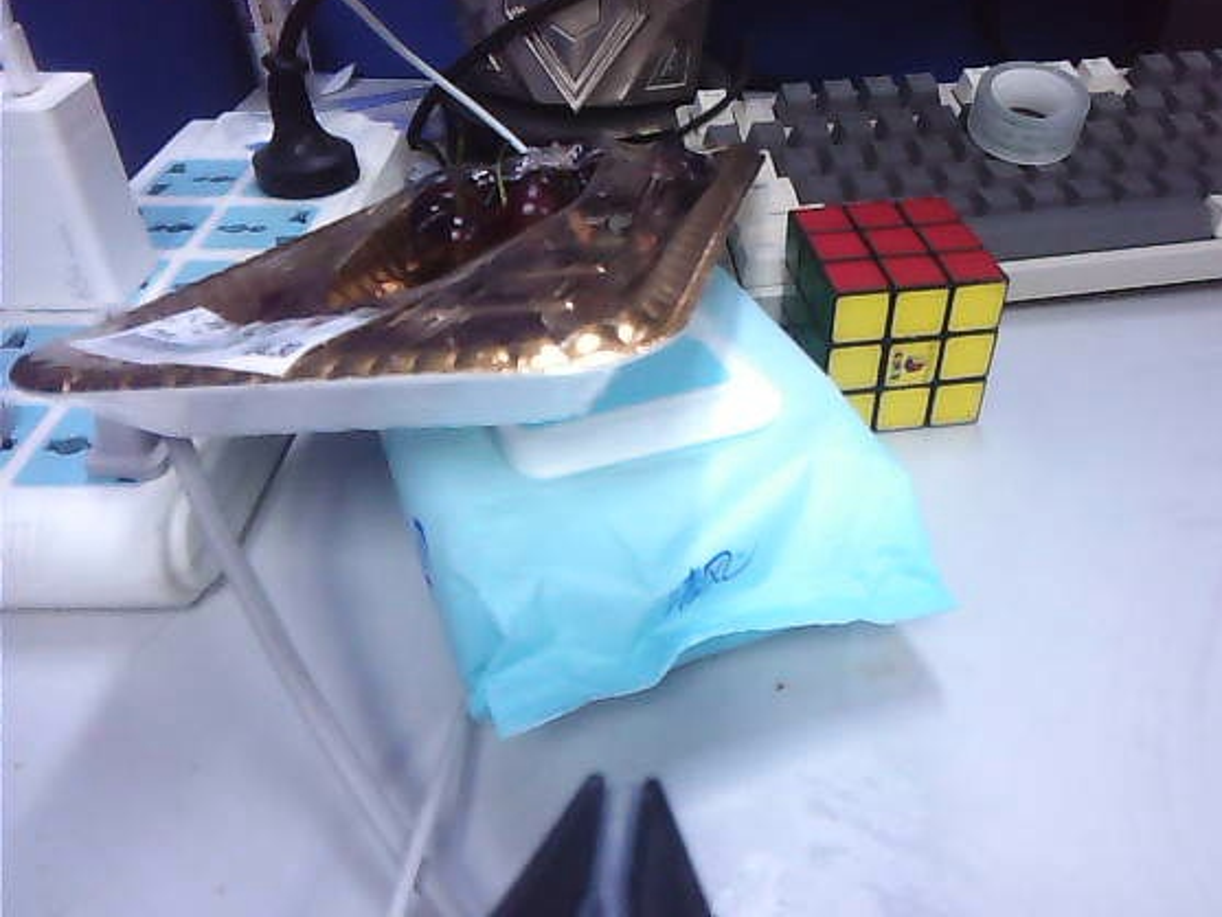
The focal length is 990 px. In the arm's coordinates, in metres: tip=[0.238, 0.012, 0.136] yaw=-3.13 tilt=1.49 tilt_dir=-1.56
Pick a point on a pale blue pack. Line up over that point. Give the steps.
Pale blue pack: pixel (661, 567)
Going straight down, the gripper lands: below the image
Gap right in the image ≈ -0.007 m
Gap up in the image ≈ 0.115 m
Image right, in the arm's axes = (cos(yaw), sin(yaw)) = (cos(-3.13), sin(-3.13)) = (-1.000, -0.012)
Image up, in the arm's axes = (-sin(yaw), cos(yaw)) = (0.012, -1.000)
Move = gap right * image right + gap up * image up = -0.007 * (-1.000, -0.012) + 0.115 * (0.012, -1.000) = (0.008, -0.115) m
New position = tip + move = (0.238, 0.012) + (0.008, -0.115) = (0.246, -0.103) m
Length of the move = sqrt(0.008^2 + (-0.115)^2) = 0.115 m
Lined up to begin with (within 0.02 m)? 0.115 >= 0.02, so no
